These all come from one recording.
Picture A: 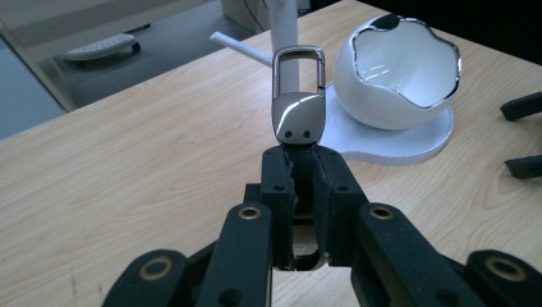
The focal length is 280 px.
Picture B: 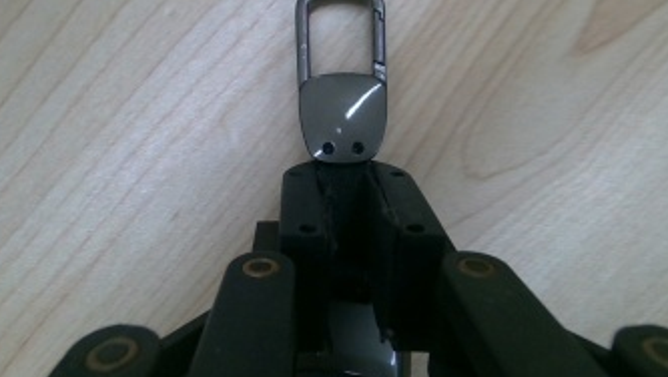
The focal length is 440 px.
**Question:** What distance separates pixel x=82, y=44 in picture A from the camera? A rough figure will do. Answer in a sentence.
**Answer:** The depth is 125 cm.

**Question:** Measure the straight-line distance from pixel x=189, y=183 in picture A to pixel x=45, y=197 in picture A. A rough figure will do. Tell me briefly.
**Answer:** Just about 17 cm.

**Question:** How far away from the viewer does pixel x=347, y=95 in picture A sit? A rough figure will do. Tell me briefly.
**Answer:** 30 cm from the camera.

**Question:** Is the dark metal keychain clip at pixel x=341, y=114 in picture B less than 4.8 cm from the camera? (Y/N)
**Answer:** N

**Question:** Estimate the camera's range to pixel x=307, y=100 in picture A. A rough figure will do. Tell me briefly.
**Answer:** Depth: 12 cm.

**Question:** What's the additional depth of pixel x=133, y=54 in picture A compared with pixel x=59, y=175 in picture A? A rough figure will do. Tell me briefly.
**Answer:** About 152 cm further away.

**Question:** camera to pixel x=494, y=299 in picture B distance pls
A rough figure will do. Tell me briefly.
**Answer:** About 7 cm.

